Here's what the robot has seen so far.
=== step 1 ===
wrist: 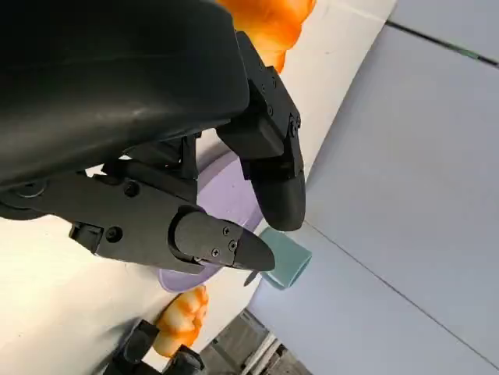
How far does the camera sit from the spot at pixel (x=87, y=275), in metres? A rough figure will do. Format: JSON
{"estimate_m": 0.26}

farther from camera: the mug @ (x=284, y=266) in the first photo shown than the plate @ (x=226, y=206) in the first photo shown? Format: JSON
{"estimate": true}

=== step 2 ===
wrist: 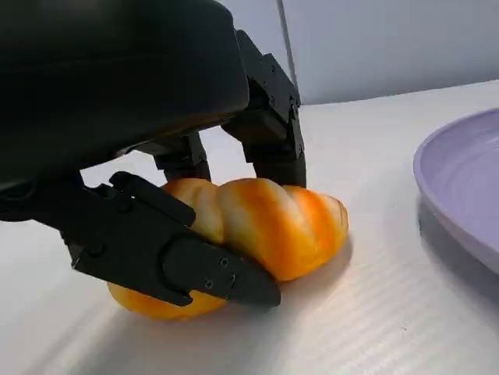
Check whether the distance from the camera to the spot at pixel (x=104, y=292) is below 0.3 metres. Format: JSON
{"estimate": true}

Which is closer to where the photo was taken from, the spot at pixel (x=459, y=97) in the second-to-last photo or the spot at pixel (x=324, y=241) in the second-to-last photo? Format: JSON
{"estimate": "spot at pixel (x=459, y=97) in the second-to-last photo"}

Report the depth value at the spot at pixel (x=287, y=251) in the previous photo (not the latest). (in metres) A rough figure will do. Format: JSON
{"estimate_m": 0.54}

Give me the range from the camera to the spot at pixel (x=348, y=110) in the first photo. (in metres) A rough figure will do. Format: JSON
{"estimate_m": 0.54}

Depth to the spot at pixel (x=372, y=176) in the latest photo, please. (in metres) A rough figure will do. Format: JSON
{"estimate_m": 0.22}

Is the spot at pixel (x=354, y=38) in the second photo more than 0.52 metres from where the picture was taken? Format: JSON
{"estimate": false}

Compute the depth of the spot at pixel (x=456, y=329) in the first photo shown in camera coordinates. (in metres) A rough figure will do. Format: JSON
{"estimate_m": 0.52}

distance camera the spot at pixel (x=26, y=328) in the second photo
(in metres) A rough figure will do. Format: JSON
{"estimate_m": 0.16}

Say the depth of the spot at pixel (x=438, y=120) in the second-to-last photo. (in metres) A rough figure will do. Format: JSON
{"estimate_m": 0.46}

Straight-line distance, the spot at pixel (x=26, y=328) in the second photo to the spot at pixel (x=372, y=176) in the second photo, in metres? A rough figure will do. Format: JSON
{"estimate_m": 0.23}

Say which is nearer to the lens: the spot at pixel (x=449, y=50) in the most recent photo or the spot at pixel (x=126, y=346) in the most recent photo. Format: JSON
{"estimate": "spot at pixel (x=126, y=346) in the most recent photo"}

